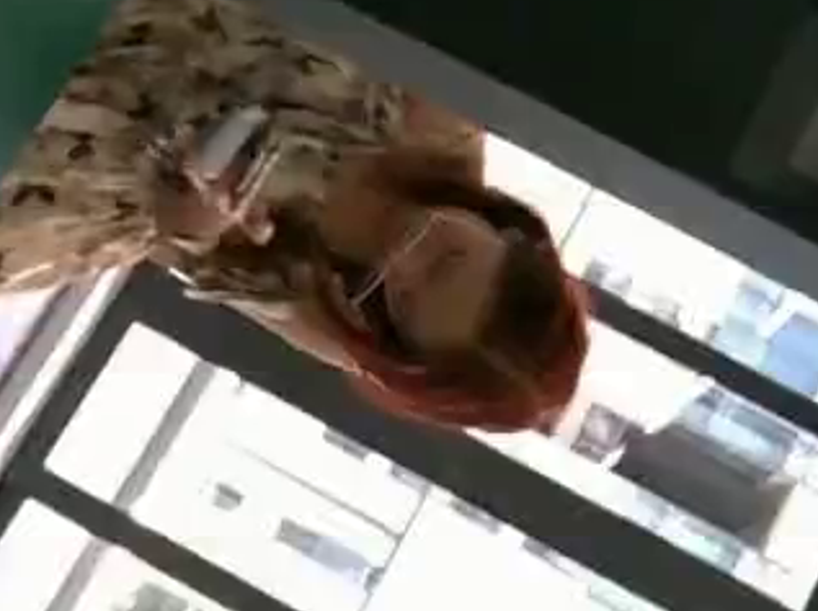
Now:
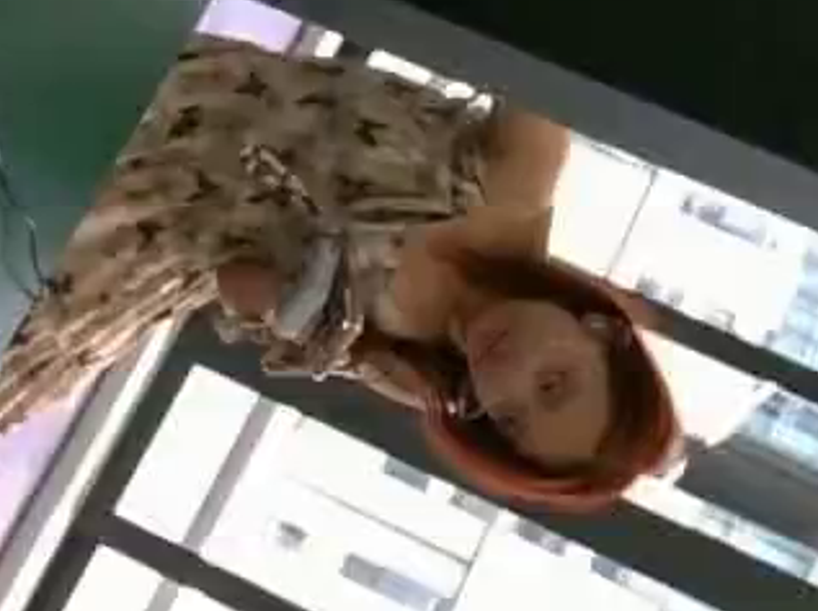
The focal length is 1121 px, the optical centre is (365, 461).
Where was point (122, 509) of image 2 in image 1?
[52, 462]
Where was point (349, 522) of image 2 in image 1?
[284, 488]
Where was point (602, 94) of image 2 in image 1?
[517, 100]
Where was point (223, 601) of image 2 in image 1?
[151, 562]
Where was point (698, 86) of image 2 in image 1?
[610, 101]
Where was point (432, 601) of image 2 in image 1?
[364, 571]
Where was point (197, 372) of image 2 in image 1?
[136, 330]
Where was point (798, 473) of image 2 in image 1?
[732, 464]
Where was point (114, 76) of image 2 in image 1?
[51, 29]
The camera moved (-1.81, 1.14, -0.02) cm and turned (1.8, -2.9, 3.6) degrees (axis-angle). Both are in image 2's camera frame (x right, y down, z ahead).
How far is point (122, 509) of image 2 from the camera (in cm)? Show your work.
In image 1: (52, 462)
Lens distortion: small
With the camera's turn undone = (52, 462) rotated by (-1.8, 2.9, -3.6) degrees = (114, 515)
Parallax in x = 114 − 122 = -8 px, too small to triangulate
Depth ≈ 305.6 cm
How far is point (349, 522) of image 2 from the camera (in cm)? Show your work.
In image 1: (284, 488)
Lens distortion: small
With the camera's turn undone = (284, 488) rotated by (-1.8, 2.9, -3.6) degrees = (344, 526)
Parallax in x = 344 − 349 = -5 px, too small to triangulate
Depth ≈ 295.6 cm
